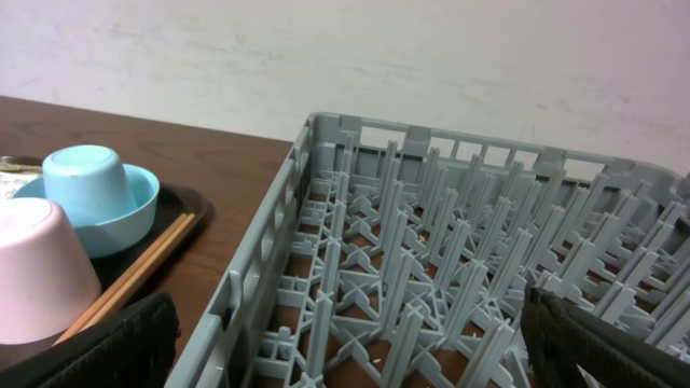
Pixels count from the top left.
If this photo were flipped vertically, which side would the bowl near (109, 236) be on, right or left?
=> Left.
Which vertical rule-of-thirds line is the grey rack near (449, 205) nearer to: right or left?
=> Right.
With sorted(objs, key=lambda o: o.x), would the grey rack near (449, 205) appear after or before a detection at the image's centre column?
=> After.
